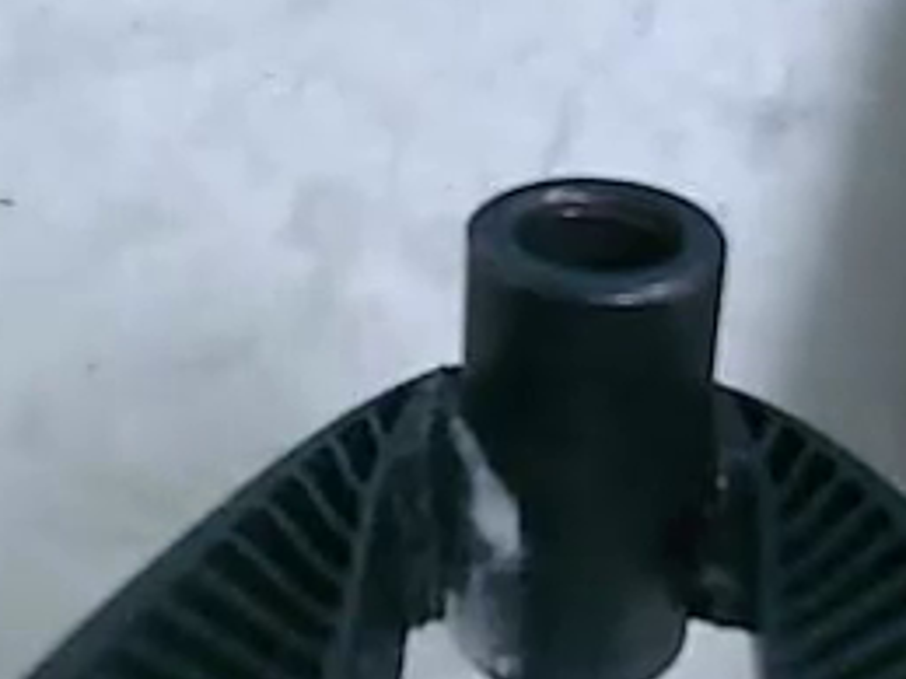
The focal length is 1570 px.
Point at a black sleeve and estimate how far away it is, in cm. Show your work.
Location: (592, 393)
Edge pixels: (463, 435), (715, 446)
Span in the image = sqrt((715 - 463)^2 + (446 - 435)^2) = 252 px
Physical span: about 2.0 cm
Depth = focal length * physical span / span in the image = 1570 * 2.0 / 252 = 12.5 cm
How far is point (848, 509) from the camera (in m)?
0.115
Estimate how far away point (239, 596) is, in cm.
10.3
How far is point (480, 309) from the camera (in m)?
0.120
